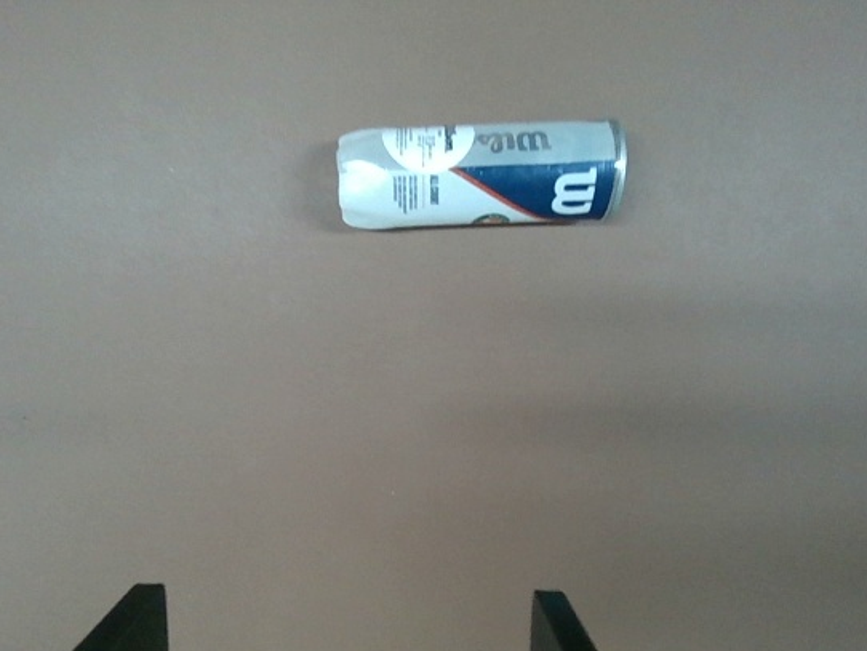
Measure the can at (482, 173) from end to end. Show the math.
True span ≈ 21.0 cm
Edge pixels: (340, 178), (624, 170)
Span in pixels = √((624 - 340)² + (178 - 170)²) = 284 px
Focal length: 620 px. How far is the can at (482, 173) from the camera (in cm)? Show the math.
Depth = focal length × true span / span in pixels = 620 × 21.0 / 284 = 45.8 cm
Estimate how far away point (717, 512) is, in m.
0.594
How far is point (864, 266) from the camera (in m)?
0.539
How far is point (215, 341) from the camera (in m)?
0.563
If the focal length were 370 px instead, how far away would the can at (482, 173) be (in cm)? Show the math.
Depth = focal length × true span / span in pixels = 370 × 21.0 / 284 = 27.4 cm
